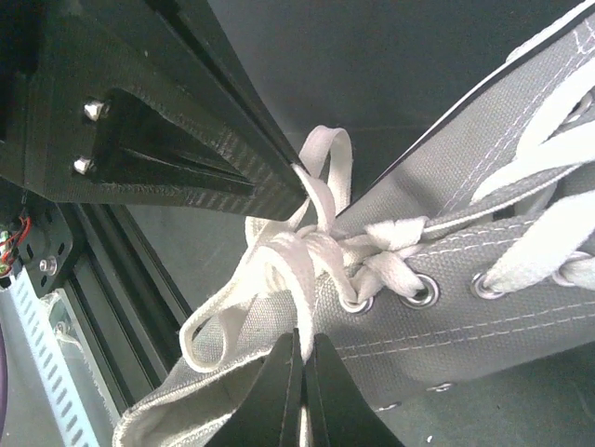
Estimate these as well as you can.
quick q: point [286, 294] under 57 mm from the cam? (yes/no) No.
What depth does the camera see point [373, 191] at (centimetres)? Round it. About 13 cm.
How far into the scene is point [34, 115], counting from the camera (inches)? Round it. About 3 in.
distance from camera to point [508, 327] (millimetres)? About 87 mm.
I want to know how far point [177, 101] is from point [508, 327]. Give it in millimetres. About 96 mm.
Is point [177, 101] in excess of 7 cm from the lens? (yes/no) Yes.
